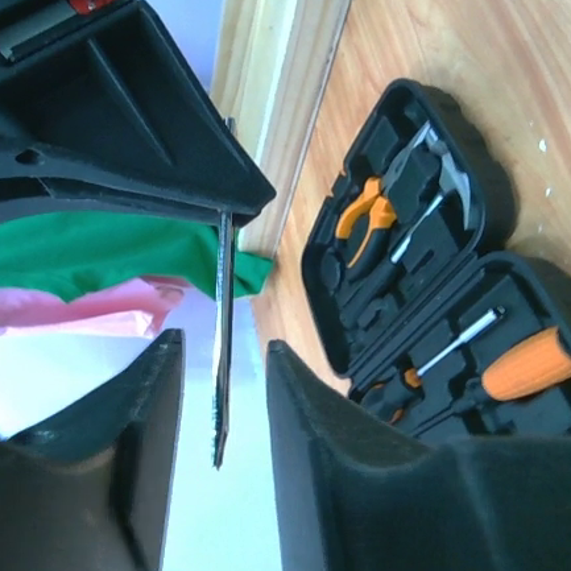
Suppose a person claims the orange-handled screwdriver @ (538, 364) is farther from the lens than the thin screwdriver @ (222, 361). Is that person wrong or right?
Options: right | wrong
right
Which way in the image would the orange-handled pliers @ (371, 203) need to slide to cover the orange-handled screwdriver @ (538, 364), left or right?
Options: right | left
right
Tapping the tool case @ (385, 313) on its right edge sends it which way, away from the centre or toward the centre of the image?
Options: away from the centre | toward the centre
toward the centre
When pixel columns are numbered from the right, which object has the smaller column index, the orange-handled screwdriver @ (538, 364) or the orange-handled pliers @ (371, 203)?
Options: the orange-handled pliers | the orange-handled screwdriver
the orange-handled screwdriver
